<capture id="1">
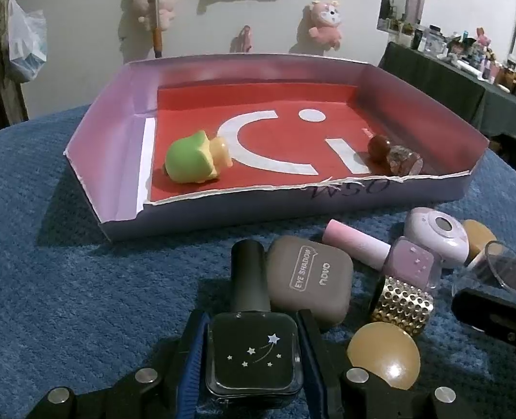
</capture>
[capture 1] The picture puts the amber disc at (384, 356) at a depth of 4 inches.
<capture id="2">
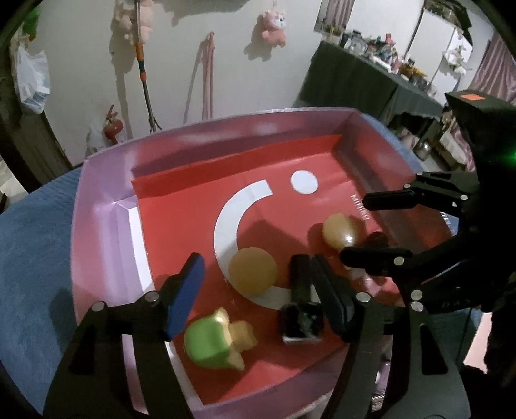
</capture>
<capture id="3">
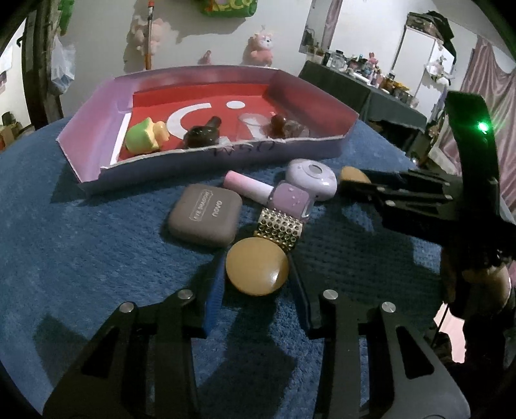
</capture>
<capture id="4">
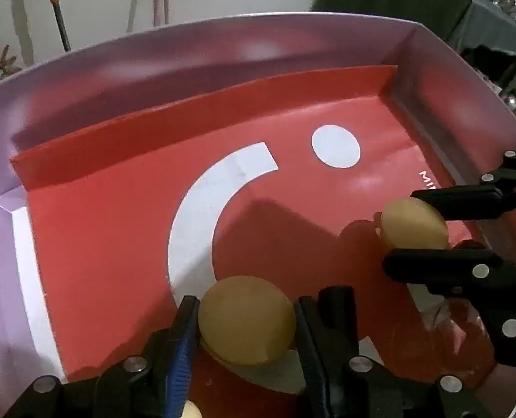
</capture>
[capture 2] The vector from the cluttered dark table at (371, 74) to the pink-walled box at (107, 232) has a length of 51 inches.
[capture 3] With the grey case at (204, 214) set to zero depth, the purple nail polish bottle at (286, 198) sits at 1 inch.
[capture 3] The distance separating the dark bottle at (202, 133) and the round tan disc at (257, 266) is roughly 6 inches.
